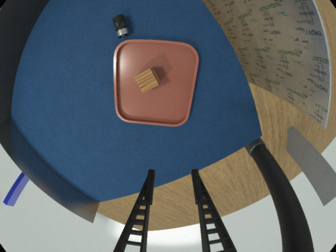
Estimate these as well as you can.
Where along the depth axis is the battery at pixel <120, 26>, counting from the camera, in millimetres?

234

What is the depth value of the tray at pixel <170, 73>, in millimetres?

330

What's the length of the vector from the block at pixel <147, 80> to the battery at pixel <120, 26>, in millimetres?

164

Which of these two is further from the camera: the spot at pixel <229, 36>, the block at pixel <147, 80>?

spot at pixel <229, 36>

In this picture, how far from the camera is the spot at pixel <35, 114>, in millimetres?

392

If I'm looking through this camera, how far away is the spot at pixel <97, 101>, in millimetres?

374

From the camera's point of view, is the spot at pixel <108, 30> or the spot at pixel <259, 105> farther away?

spot at pixel <259, 105>

